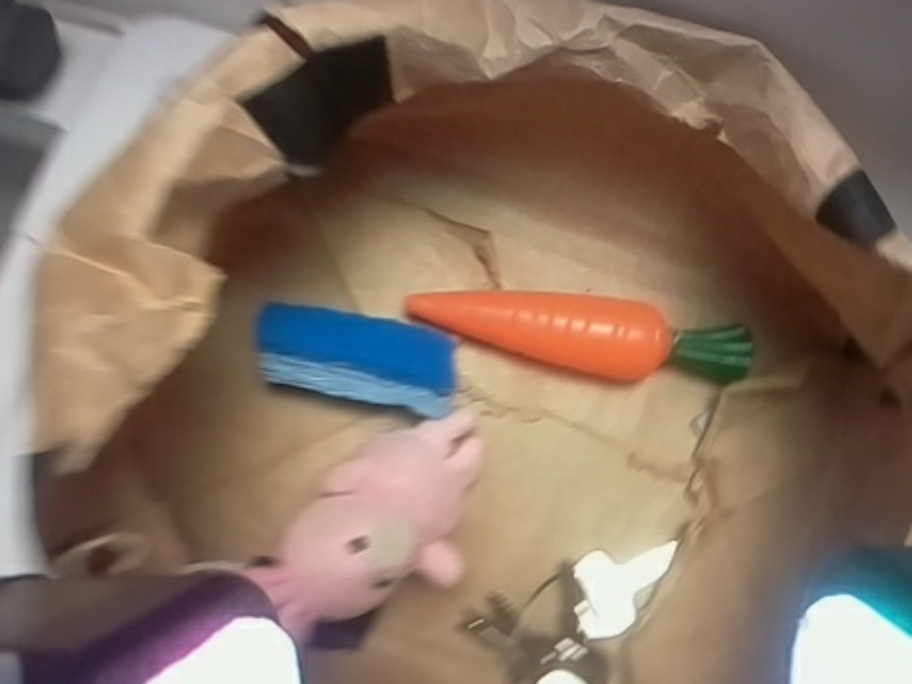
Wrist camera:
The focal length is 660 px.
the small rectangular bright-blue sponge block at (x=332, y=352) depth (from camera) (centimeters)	21.8
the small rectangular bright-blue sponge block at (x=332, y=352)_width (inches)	1.1
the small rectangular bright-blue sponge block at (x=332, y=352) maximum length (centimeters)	6.9
